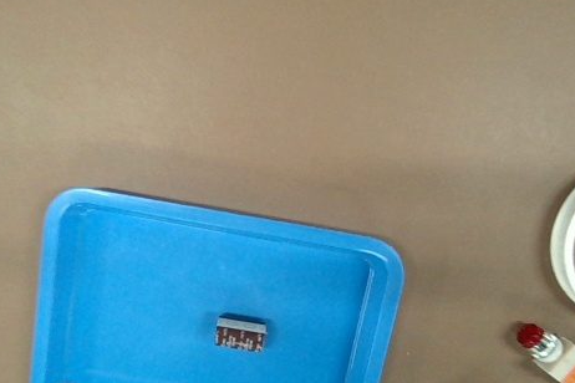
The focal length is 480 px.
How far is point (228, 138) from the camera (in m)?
0.45
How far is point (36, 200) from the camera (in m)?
0.47
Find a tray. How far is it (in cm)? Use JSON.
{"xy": [112, 302], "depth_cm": 48.3}
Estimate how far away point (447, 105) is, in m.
0.44
